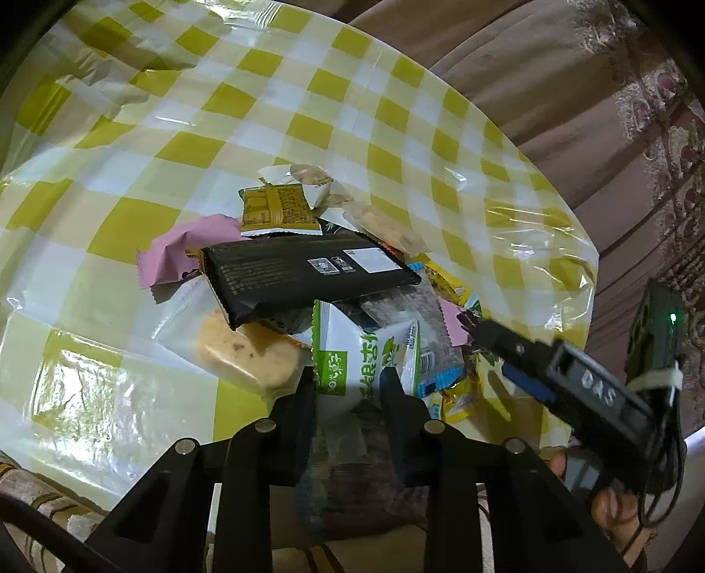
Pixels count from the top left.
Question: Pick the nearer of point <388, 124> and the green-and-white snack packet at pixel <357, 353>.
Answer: The green-and-white snack packet at pixel <357, 353>

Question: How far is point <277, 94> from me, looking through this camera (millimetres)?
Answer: 278 millimeters

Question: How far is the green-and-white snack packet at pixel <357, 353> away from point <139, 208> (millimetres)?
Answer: 179 millimeters

